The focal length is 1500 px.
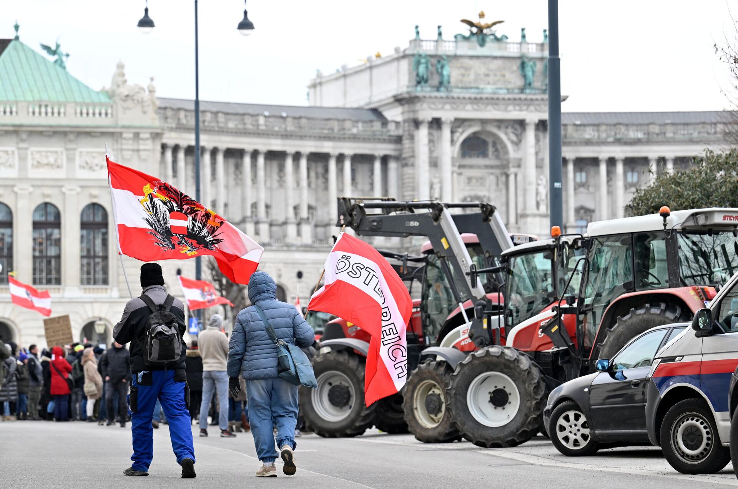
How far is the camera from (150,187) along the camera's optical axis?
703 inches

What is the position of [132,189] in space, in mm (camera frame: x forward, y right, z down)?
(17797, -2810, -650)

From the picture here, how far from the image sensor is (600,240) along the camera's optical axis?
19.5 meters

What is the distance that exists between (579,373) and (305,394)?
20.3ft

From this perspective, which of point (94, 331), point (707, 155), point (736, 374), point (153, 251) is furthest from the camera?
point (94, 331)

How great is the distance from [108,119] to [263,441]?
2525 inches

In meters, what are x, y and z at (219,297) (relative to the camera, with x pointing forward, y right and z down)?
(47.00, -4.68, 1.67)

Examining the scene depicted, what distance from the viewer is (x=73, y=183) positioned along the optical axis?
76375 millimetres

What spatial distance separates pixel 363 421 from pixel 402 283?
5021 millimetres

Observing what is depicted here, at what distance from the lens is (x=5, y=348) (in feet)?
63.0

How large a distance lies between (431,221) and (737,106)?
930cm

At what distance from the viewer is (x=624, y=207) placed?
124ft

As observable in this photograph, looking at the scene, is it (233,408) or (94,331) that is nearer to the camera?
(233,408)

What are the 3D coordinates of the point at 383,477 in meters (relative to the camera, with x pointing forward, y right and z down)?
(14.91, 0.15, 2.31)

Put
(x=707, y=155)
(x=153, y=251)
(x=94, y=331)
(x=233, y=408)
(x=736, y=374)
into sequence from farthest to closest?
(x=94, y=331), (x=707, y=155), (x=233, y=408), (x=153, y=251), (x=736, y=374)

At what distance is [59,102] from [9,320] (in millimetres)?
11658

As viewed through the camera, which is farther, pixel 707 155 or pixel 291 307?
pixel 707 155

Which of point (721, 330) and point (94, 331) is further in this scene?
point (94, 331)

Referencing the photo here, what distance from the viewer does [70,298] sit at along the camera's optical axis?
75.6 m

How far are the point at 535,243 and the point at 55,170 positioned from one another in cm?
5860

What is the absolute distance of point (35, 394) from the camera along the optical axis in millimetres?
36438

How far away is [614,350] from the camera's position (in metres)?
18.3

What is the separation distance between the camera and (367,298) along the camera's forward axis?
19484mm
